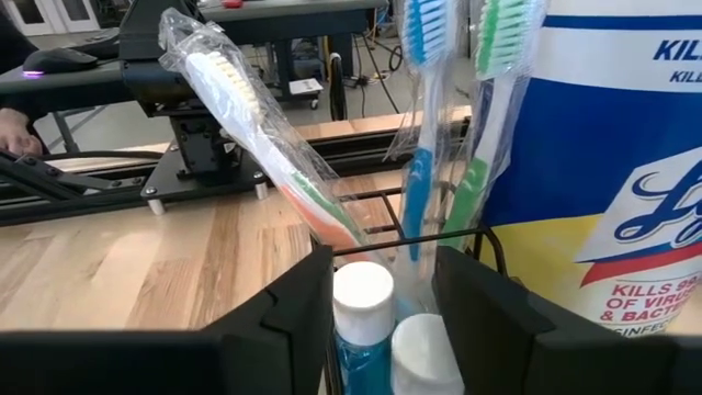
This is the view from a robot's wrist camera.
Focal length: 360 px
The horizontal direction the toothbrush at (223,87) must move in the image to reach the white cap at (364,316) is right.
For the toothbrush at (223,87) versus the white cap at (364,316) in the camera frame, the vertical direction is up.
